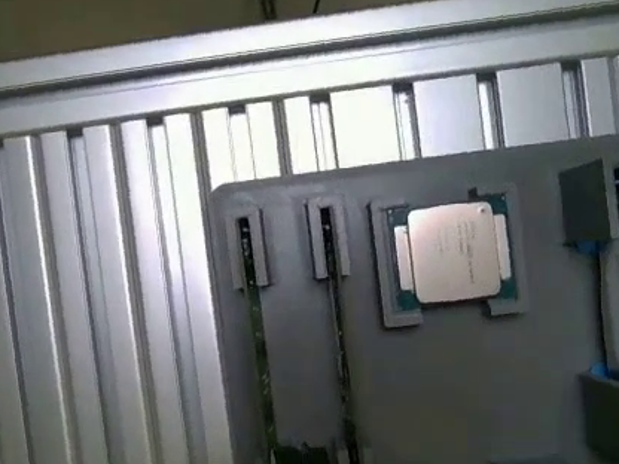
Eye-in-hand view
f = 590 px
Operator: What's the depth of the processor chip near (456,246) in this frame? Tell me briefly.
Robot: Seen from the camera, the processor chip near (456,246) lies at a depth of 10.1 inches.
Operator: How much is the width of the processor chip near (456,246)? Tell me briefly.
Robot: The estimated width of the processor chip near (456,246) is 1.6 inches.
